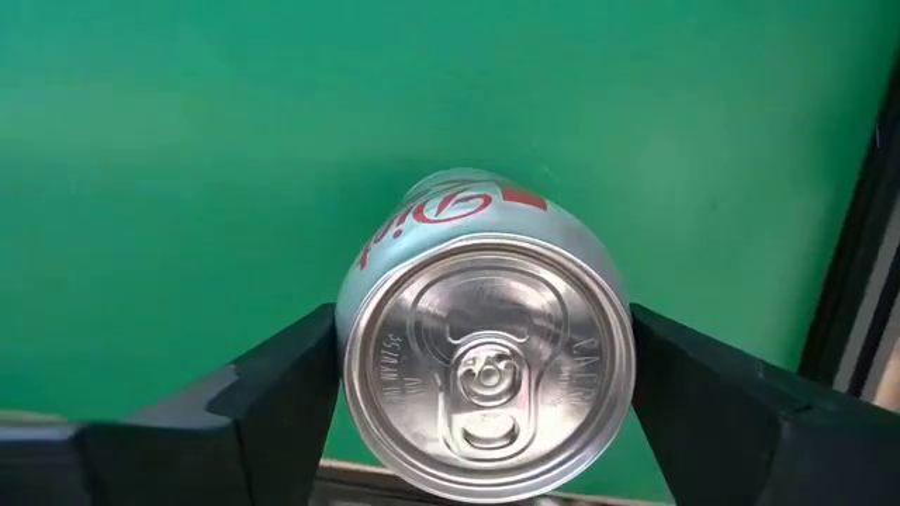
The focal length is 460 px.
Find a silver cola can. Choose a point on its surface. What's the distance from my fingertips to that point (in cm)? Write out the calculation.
Where the fingertips would meet: at (493, 330), depth: about 10.9 cm
Silver cola can: at (483, 318), depth: about 8.9 cm
Forward = object depth - fingertip depth = 8.9 - 10.9 = -2.0 cm
Right of the fingertips: about -0.4 cm
Down from the fingertips: about -0.6 cm
Distance = sqrt(forward^2 + right^2 + down^2) = sqrt((-2.0)^2 + (-0.4)^2 + (-0.6)^2) = 2.1 cm
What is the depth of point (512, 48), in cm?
19.0
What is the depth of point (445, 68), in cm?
19.4
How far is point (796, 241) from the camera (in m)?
0.205
